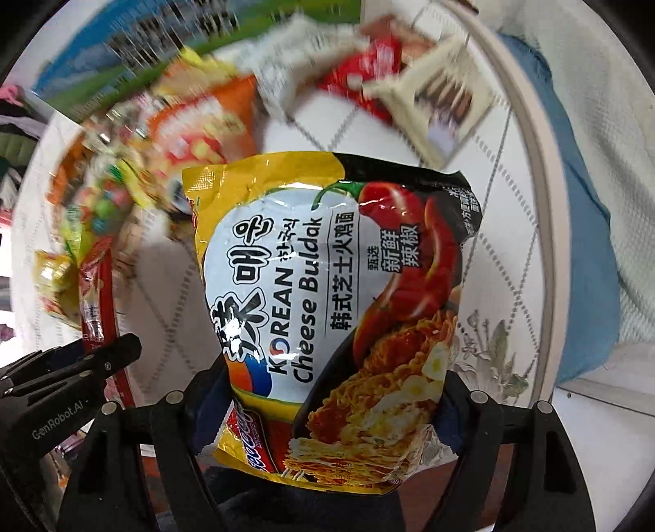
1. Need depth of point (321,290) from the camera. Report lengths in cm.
Around 7.3 centimetres
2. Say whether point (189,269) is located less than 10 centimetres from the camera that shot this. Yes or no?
No
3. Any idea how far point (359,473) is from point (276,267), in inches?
Around 3.4 inches
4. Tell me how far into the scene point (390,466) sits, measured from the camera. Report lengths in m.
Around 0.076 metres
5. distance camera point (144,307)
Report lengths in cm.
Around 15.6 centimetres
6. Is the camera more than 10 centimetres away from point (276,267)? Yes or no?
No
